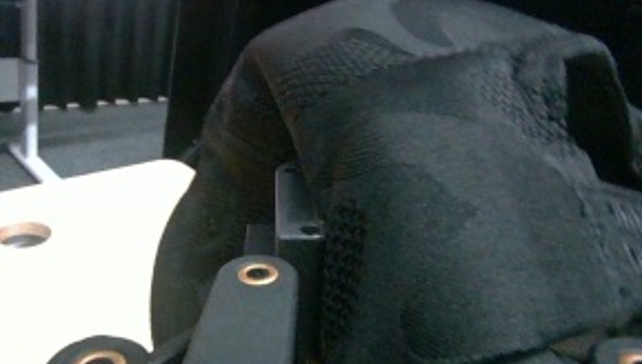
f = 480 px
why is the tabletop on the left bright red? it isn't, it's a pale cream or white
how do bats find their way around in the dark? most bats use echolocation, making calls and listening for the echoes.
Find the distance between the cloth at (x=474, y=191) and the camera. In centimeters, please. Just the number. 7.2
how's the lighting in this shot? pretty dim, with the pale tabletop looking very bright
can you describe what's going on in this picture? a dark, textured piece of fabric fills most of the view, draped or bunched up right in front of the camera, with black gripper parts with brassy rings along the bottom. to the left there's a pale tabletop with a round hole in it. behind that you can see a grey floor, a light metal leg and a dark curtain.
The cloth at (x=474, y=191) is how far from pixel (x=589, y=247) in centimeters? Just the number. 1.8
